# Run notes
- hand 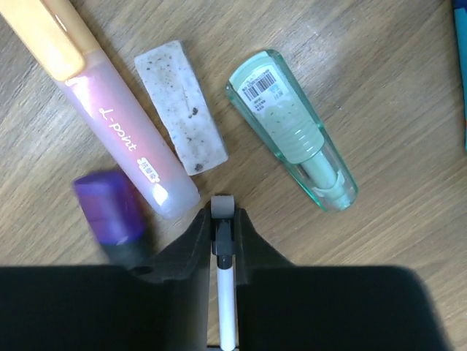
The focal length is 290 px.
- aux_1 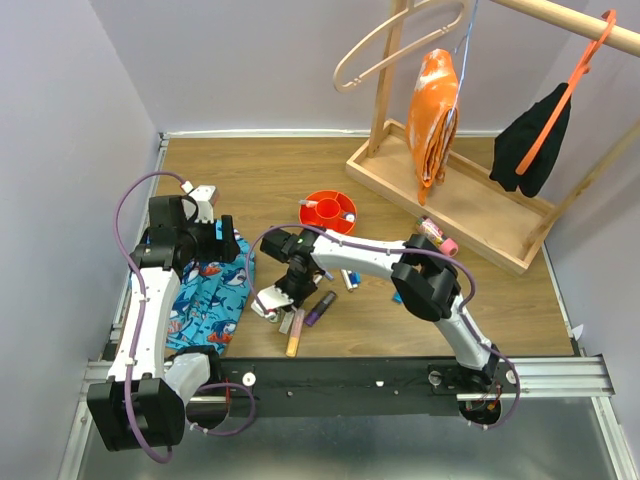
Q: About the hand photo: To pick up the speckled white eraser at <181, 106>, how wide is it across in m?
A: Approximately 0.020 m.
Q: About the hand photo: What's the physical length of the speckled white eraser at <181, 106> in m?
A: Approximately 0.054 m.
